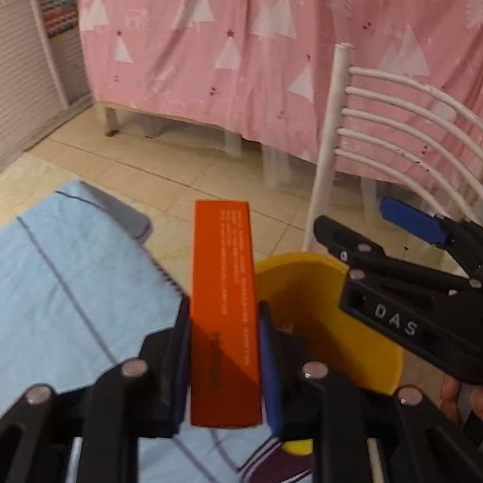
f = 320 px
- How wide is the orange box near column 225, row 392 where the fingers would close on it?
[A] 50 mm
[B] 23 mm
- B
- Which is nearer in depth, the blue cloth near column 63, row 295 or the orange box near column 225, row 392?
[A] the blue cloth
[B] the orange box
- B
